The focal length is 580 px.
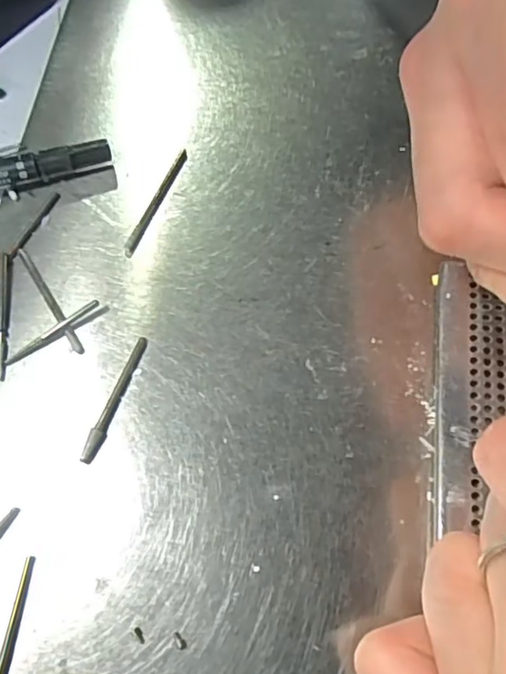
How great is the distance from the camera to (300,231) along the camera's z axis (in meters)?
0.193

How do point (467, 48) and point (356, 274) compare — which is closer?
point (467, 48)

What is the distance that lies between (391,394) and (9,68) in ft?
0.623

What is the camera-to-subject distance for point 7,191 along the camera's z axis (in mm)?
197

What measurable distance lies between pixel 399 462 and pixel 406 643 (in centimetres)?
4.8

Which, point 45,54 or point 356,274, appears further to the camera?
point 45,54

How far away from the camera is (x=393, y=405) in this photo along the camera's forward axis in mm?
172

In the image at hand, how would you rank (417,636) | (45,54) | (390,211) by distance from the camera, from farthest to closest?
(45,54)
(390,211)
(417,636)

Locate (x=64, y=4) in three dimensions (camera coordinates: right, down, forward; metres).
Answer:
(-0.079, -0.139, 0.237)

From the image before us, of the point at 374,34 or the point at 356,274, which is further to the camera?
the point at 374,34

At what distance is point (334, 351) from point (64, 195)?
0.108 meters

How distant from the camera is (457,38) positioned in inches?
5.57

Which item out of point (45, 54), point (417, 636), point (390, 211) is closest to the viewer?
point (417, 636)

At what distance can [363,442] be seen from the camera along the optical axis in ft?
0.547

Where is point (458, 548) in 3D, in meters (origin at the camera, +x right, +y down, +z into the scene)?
(0.047, 0.049, 0.137)

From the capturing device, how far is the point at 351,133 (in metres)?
0.210

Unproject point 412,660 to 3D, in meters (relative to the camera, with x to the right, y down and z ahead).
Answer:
(0.035, 0.071, 0.128)

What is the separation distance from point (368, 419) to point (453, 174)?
0.228 feet

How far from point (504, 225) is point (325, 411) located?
0.068 metres

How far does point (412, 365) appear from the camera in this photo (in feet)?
0.578

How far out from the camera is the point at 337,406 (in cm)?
17.1

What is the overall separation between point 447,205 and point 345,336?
5.3 centimetres

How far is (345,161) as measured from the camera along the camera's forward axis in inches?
8.07
